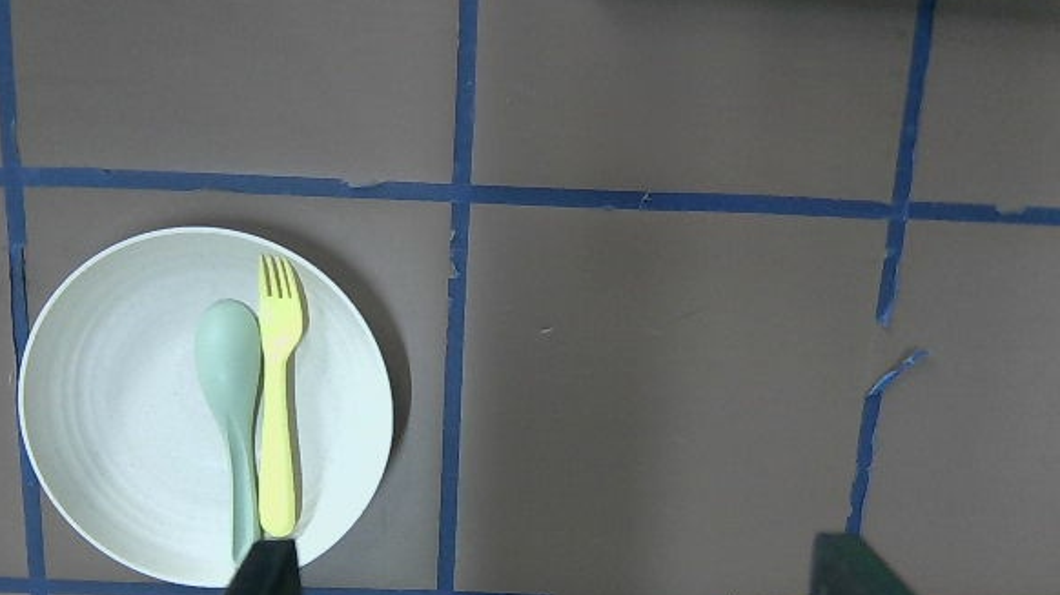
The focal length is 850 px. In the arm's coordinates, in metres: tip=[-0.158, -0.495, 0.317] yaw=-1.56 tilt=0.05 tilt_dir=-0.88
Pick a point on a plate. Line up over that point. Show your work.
Plate: at (115, 413)
Where the gripper would land: (504, 324)
Gap right in the picture ≈ -0.218 m
Gap up in the picture ≈ -0.047 m
Picture right, in the arm's axes = (cos(yaw), sin(yaw)) = (cos(-1.56), sin(-1.56)) = (0.011, -1.000)
Picture up, in the arm's axes = (-sin(yaw), cos(yaw)) = (1.000, 0.011)
Move = gap right * picture right + gap up * picture up = -0.218 * (0.011, -1.000) + (-0.047) * (1.000, 0.011) = (-0.049, 0.217) m
New position = tip + move = (-0.158, -0.495) + (-0.049, 0.217) = (-0.207, -0.278) m
Length of the move = sqrt((-0.049)^2 + 0.217^2) = 0.222 m
Lined up already (within 0.02 m)? 0.222 >= 0.02, so no
